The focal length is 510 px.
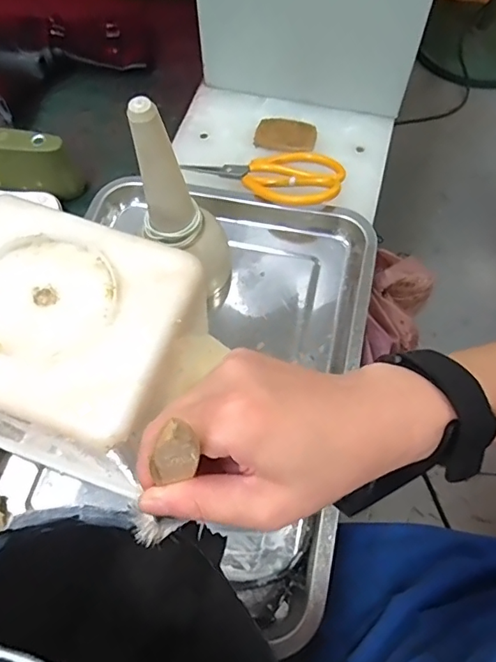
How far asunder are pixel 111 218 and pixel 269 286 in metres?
0.18

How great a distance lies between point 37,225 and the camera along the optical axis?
1.024 ft

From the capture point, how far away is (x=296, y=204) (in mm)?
516

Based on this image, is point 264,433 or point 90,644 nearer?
point 264,433

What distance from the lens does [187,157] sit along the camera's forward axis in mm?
574

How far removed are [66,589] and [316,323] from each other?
1.003ft

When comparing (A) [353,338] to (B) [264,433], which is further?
(A) [353,338]

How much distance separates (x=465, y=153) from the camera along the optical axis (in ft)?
5.57

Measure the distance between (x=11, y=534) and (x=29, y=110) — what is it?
25.25 inches

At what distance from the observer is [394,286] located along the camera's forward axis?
1240mm

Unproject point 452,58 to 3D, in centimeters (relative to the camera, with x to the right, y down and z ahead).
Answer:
(74.0, -98.4, 182.5)

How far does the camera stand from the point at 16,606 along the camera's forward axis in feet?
0.74

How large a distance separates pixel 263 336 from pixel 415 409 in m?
0.25

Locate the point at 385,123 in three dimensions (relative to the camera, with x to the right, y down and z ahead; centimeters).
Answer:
(16.3, -24.7, 60.2)

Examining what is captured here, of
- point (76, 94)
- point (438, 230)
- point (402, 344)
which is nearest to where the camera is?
point (76, 94)

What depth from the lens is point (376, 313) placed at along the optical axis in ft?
3.88

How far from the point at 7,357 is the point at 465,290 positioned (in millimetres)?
1383

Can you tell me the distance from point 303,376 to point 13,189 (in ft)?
1.66

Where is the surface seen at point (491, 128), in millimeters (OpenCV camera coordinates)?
(851, -708, 1770)

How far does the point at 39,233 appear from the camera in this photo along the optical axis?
0.30 metres

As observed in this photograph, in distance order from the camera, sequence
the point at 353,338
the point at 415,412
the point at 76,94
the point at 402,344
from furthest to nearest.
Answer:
the point at 402,344, the point at 76,94, the point at 353,338, the point at 415,412

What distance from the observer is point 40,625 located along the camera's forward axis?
22.9 centimetres

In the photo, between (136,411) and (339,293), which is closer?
(136,411)
